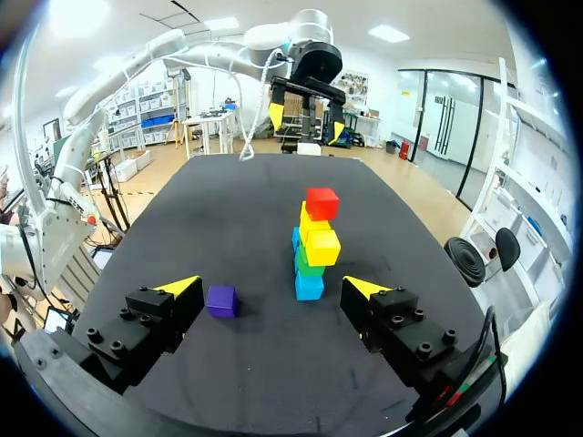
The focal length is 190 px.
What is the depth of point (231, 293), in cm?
20.2
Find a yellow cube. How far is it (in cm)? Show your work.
Location: (322, 246)
Edge pixels: (322, 229), (322, 265)
Span in pixels = 265 - 229 = 36 px
Physical span ≈ 3.9 cm
Depth = focal length · physical span / span in pixels = 190 · 3.9 / 36 = 20.6 cm
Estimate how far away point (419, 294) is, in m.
0.224
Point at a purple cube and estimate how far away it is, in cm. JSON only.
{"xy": [221, 302], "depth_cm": 19.1}
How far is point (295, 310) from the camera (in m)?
0.218
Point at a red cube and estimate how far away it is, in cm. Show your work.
Location: (322, 202)
Edge pixels: (306, 204), (338, 204)
Span in pixels = 338 - 306 = 32 px
Physical span ≈ 3.7 cm
Depth = focal length · physical span / span in pixels = 190 · 3.7 / 32 = 22.0 cm
